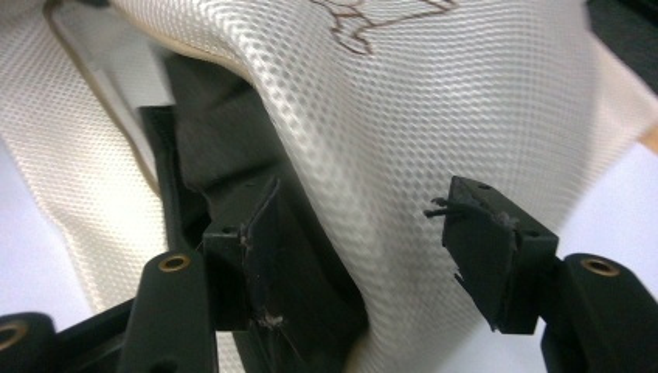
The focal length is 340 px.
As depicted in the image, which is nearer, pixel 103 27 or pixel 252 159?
pixel 252 159

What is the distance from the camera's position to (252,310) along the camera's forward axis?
7.6cm

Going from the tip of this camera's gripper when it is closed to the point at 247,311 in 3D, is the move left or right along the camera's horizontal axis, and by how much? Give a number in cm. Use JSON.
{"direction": "left", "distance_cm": 2.7}

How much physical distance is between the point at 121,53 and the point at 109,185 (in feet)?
0.406

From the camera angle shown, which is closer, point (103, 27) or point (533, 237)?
point (533, 237)

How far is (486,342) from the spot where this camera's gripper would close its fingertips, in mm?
173

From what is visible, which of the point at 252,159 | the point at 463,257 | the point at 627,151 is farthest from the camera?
the point at 627,151

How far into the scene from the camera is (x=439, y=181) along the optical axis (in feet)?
0.448

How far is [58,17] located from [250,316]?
1.167 feet

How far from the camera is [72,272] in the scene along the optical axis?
22.1 centimetres

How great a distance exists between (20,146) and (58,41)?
0.330ft

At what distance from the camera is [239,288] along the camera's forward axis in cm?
7.3

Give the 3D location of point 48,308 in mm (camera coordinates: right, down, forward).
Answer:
(-177, 78, 213)

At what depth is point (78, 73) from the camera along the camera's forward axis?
276mm

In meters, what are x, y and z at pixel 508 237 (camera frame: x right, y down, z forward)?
(0.039, 0.011, 0.072)

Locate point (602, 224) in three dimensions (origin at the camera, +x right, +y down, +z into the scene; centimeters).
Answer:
(21.5, 3.0, 26.2)

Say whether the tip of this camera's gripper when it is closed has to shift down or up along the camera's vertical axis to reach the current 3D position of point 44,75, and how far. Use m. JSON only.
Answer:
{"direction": "up", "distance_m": 0.096}

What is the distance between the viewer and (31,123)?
255 millimetres

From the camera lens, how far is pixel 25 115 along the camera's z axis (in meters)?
0.257

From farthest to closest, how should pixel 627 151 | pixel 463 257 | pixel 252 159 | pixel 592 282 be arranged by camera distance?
1. pixel 627 151
2. pixel 252 159
3. pixel 463 257
4. pixel 592 282

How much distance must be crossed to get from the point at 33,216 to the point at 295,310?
9.01 inches

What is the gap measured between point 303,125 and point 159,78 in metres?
0.245

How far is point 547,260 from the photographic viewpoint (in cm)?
7.0

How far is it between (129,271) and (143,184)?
0.062m

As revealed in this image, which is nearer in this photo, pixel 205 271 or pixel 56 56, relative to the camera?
pixel 205 271

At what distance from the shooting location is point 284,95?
94mm

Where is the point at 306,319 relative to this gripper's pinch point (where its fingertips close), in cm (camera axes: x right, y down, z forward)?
(-1.6, 3.9, 0.2)
